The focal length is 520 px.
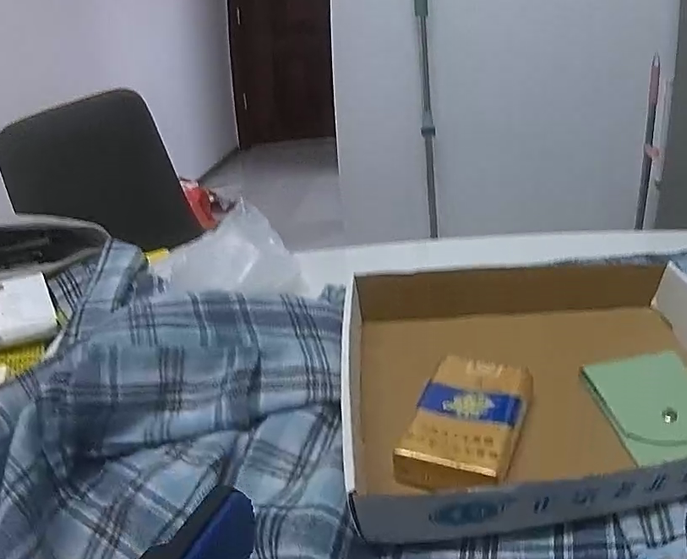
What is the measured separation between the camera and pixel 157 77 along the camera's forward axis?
2.784m

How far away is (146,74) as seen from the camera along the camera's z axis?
266.3 cm

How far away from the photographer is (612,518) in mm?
204

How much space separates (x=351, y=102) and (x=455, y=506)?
1.313 m

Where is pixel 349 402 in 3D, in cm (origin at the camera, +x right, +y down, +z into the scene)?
(0.2, 5.7, 23.9)

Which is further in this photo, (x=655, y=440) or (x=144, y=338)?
(x=144, y=338)

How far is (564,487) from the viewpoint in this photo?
0.615ft

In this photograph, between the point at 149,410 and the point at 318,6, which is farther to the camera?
the point at 318,6

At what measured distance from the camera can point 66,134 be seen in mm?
817

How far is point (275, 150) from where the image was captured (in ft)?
13.427

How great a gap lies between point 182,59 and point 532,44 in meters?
2.545

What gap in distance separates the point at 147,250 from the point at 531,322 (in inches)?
32.24

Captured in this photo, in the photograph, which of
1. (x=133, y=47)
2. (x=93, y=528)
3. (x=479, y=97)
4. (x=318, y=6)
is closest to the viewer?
(x=93, y=528)

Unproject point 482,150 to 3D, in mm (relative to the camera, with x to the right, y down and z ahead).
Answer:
(374, -364, 1385)

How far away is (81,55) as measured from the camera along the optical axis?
2031 mm

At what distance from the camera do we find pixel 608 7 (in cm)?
113.8

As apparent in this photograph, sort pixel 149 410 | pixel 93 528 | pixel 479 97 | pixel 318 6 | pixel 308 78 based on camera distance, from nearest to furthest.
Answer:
pixel 93 528 < pixel 149 410 < pixel 479 97 < pixel 318 6 < pixel 308 78

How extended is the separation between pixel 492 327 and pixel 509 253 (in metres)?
0.148

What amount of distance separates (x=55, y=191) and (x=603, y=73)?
1.348 meters

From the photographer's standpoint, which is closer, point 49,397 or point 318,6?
point 49,397

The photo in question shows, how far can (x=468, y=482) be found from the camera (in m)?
0.222

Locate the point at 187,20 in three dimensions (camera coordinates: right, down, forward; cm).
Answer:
(-113.1, -171.5, 307.6)

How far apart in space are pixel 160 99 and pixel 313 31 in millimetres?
1401
